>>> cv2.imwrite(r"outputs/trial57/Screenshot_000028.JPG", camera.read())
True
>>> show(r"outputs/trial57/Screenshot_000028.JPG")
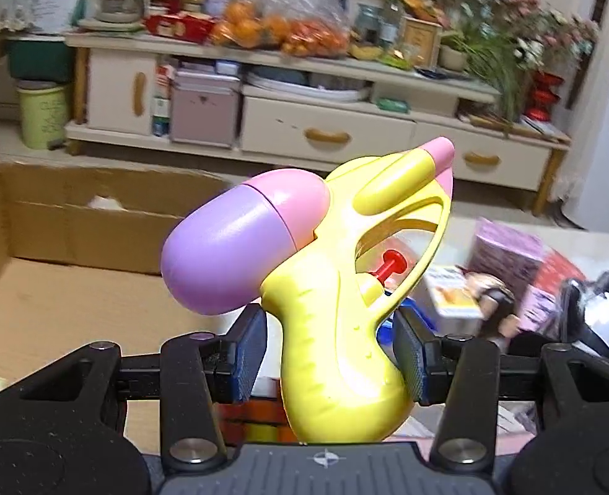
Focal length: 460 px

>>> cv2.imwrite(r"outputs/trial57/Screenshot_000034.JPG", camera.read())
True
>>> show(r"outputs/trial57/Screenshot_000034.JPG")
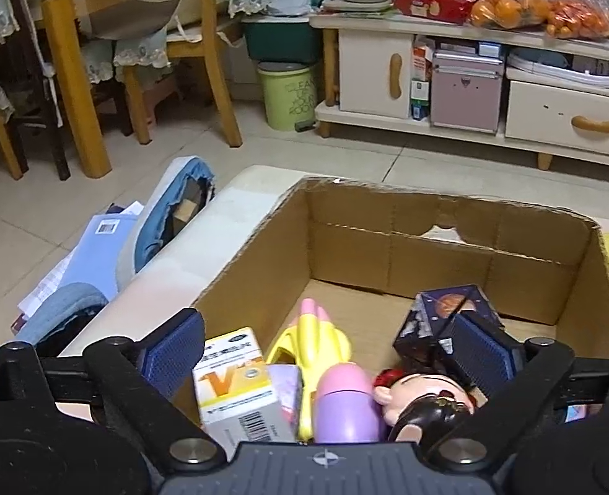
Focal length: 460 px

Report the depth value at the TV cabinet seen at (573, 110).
1.14 meters
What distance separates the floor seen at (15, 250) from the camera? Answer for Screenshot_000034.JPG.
1.19 meters
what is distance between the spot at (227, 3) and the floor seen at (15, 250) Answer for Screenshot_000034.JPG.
0.98 meters
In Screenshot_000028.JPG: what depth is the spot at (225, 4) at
1.27 meters
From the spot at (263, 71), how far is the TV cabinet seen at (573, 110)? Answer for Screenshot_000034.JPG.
1.00 meters
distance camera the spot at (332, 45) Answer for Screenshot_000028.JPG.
1.22 meters
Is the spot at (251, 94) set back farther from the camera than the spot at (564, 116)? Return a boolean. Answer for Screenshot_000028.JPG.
False
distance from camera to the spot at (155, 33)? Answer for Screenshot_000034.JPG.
1.32 meters
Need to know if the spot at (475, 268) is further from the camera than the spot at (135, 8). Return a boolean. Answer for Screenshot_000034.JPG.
False
